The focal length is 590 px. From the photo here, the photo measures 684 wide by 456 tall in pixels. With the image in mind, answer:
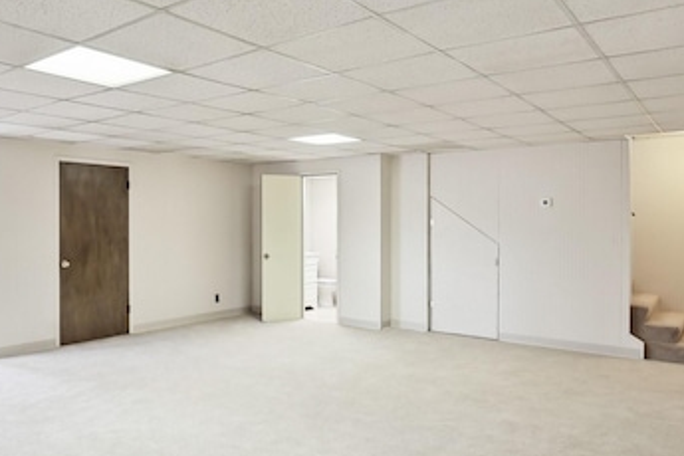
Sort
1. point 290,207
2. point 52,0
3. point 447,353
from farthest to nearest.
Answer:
1. point 290,207
2. point 447,353
3. point 52,0

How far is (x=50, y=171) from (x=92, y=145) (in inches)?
23.2

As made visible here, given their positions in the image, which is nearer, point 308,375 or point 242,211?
point 308,375

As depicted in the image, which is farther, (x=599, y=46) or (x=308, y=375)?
(x=308, y=375)

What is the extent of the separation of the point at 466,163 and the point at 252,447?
511cm

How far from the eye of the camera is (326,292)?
427 inches

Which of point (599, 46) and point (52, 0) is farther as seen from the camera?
point (599, 46)

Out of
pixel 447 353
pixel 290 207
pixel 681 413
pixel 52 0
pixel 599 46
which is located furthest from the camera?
pixel 290 207

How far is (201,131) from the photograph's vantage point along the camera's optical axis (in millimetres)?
5675

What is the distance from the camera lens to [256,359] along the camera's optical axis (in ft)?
20.1

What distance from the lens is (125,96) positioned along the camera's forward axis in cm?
398

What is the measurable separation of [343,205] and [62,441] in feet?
17.4

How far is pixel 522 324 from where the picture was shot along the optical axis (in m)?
7.46

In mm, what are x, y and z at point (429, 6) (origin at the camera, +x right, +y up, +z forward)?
(349, 931, 2582)

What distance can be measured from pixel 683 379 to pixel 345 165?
453cm

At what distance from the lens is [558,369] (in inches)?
243

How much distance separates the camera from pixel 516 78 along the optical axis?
3898 mm

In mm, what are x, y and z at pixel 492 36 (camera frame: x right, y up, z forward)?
(710, 931, 3031)

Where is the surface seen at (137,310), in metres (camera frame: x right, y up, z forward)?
(-2.70, -1.08, 7.36)

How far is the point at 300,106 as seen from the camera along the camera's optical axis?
4510mm

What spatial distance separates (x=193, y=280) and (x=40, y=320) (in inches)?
94.1

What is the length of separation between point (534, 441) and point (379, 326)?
3.99 m

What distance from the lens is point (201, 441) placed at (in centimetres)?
380
